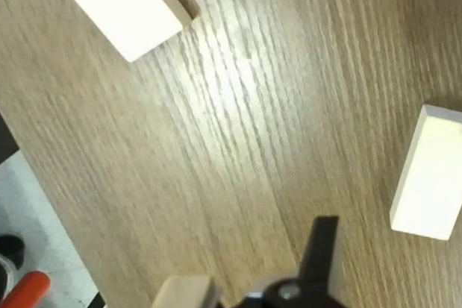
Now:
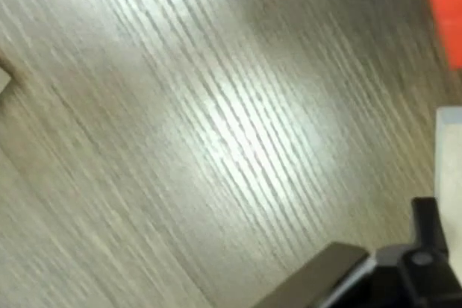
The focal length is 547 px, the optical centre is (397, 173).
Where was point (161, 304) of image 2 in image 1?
[249, 234]
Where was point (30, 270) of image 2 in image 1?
[147, 182]
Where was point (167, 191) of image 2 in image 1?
[288, 144]
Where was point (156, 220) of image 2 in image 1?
[270, 165]
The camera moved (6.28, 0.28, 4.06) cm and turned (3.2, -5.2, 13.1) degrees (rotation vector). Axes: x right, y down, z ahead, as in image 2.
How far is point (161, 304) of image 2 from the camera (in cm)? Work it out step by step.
Match in image 1: (249, 234)
Lens distortion: small
Without the rotation = (249, 234) rotated by (-3.2, 5.2, -13.1) degrees = (320, 290)
Disparity in x = 320 - 161 = 159 px
Pixels from centre = 320 - 397 = -77 px
Depth = (focal length * move right - pixels from centre * move ahead) / disparity = (547 * 6.28 - (-77) * 4.06) / 159 = (3435.16 - (-312.62)) / 159 = 3747.78 / 159 = 23.6 cm
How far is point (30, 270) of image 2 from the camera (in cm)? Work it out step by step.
Match in image 1: (147, 182)
Lens distortion: small
Without the rotation = (147, 182) rotated by (-3.2, 5.2, -13.1) degrees = (215, 261)
Disparity in x = 215 - 30 = 185 px
Pixels from centre = 215 - 397 = -182 px
Depth = (focal length * move right - pixels from centre * move ahead) / disparity = (547 * 6.28 - (-182) * 4.06) / 185 = (3435.16 - (-738.92)) / 185 = 4174.08 / 185 = 22.6 cm
